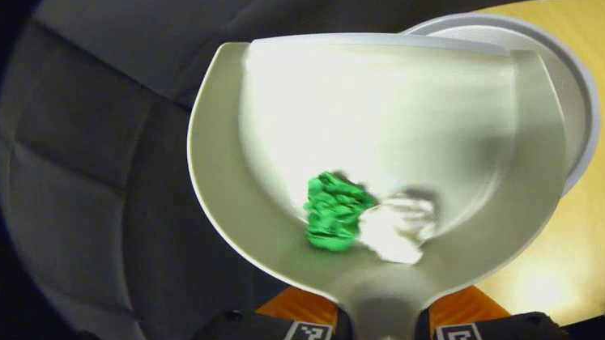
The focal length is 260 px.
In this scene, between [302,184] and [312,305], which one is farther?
[302,184]

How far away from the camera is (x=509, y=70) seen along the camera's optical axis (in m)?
0.114

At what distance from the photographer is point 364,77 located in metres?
0.143

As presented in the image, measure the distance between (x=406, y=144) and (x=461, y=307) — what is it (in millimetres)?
105

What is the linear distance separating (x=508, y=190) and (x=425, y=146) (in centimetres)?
5.8

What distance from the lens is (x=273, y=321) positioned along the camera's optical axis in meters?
0.078

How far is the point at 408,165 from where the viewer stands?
5.54 inches

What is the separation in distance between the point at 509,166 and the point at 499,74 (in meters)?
0.069

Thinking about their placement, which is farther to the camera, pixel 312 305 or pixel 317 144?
pixel 317 144

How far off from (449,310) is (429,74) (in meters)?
0.144

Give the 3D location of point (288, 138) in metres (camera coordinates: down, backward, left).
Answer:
(-0.022, -0.160, 0.009)

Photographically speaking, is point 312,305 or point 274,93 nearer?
point 312,305

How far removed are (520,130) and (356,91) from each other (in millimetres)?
107

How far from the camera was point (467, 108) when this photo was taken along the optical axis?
0.418 ft

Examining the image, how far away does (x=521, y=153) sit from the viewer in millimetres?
110

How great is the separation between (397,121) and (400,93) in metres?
0.020

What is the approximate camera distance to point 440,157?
135 millimetres

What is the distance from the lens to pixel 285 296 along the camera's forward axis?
10.5 centimetres

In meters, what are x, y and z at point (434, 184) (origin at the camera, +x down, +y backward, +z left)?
(0.011, -0.136, -0.076)

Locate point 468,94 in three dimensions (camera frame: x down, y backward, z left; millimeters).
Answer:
(-52, -126, -98)

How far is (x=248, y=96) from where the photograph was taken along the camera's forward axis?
0.165 meters
